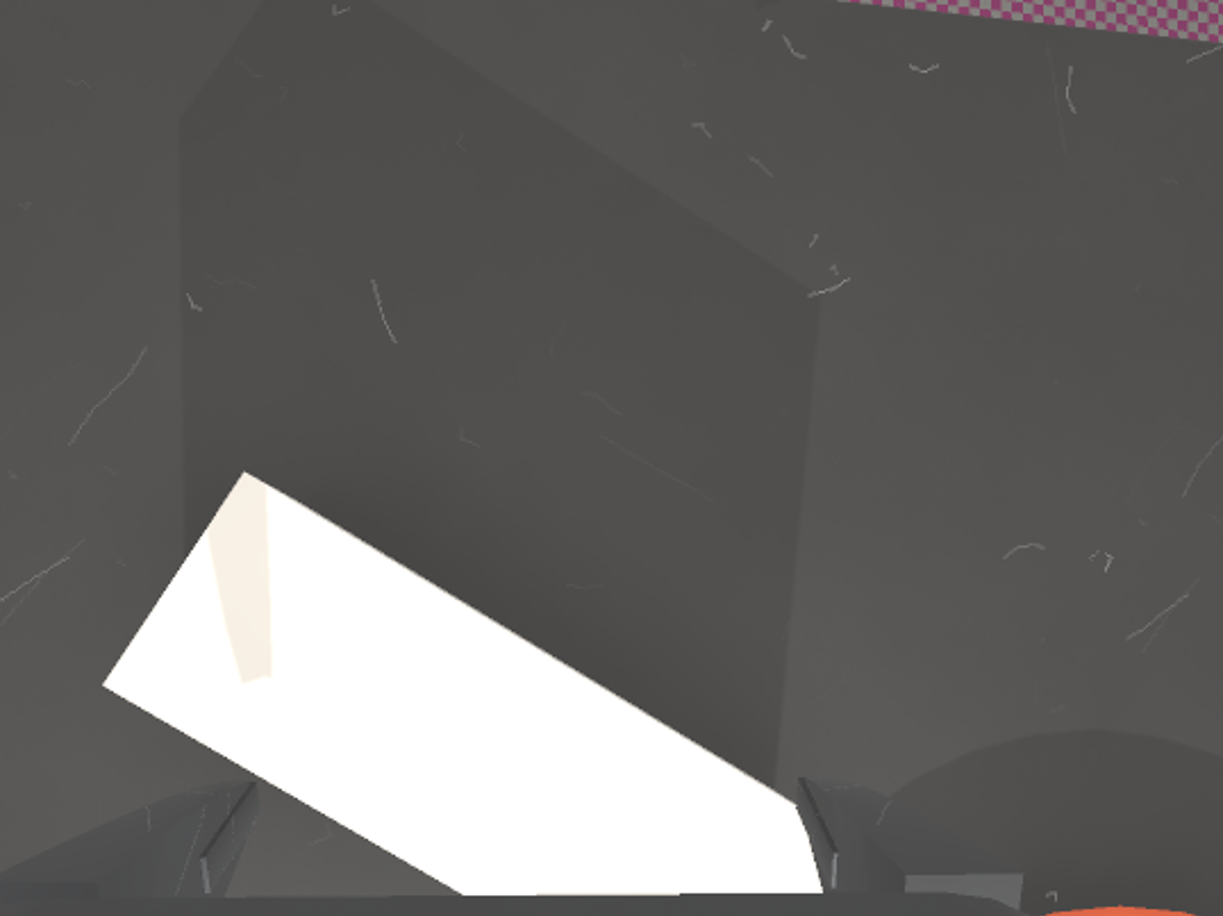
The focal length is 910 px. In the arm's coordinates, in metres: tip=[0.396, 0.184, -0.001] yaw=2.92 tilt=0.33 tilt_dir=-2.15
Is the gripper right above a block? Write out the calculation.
Block: pixel (439, 723)
Going straight down, the gripper lands at: (522, 777)
Error right in the picture ≈ -0.015 m
Error up in the picture ≈ 0.011 m
Picture right, in the arm's axes = (cos(yaw), sin(yaw)) = (cos(2.92), sin(2.92)) = (-0.976, 0.220)
Picture up, in the arm's axes = (-sin(yaw), cos(yaw)) = (-0.220, -0.976)
Move = error right × picture right + error up × picture up = -0.015 × (-0.976, 0.220) + 0.011 × (-0.220, -0.976) = (0.012, -0.014) m
Goal = tip + move = (0.396, 0.184) + (0.012, -0.014) = (0.408, 0.170) m
Length of the move = √(0.012² + (-0.014)²) = 0.018 m
Lined up (within 0.02 m)? 0.018 < 0.02, so yes
